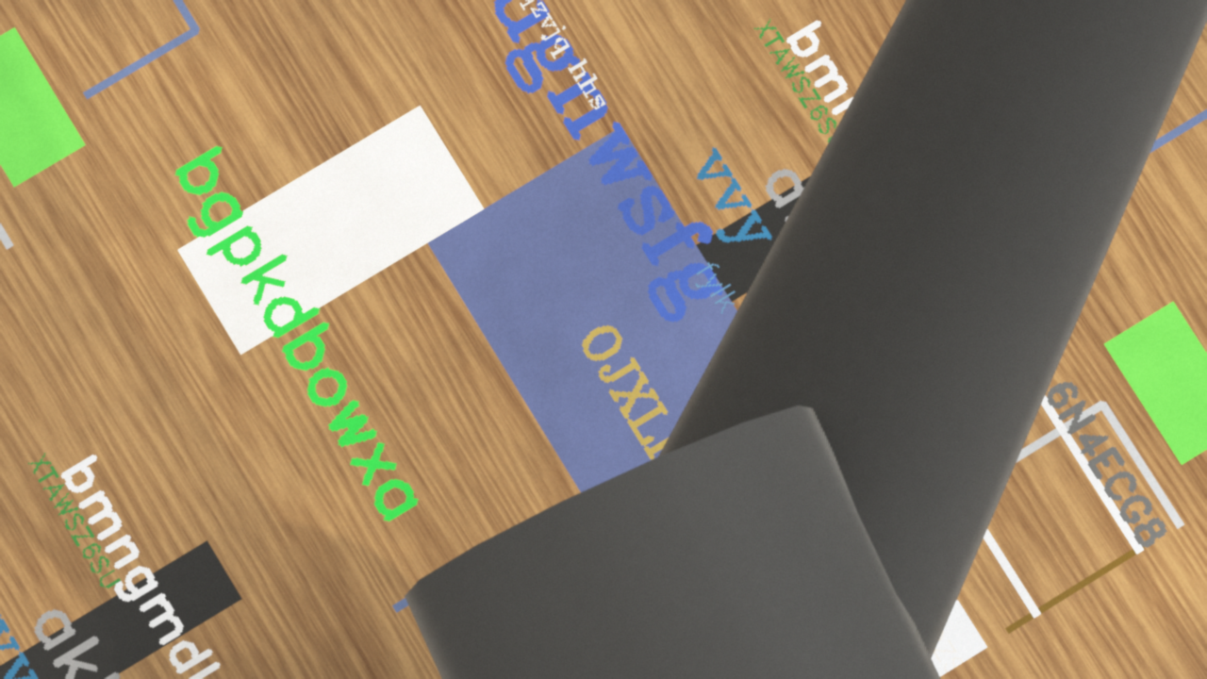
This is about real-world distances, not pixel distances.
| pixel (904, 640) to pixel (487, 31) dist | 39.9 cm |
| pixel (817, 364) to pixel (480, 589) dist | 6.3 cm |
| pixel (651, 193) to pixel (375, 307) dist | 7.2 cm |
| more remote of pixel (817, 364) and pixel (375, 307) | pixel (375, 307) |
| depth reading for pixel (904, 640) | 41.3 cm |
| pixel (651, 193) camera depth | 78.4 cm |
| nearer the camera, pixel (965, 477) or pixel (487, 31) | pixel (965, 477) |
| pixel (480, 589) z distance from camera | 40.7 cm |
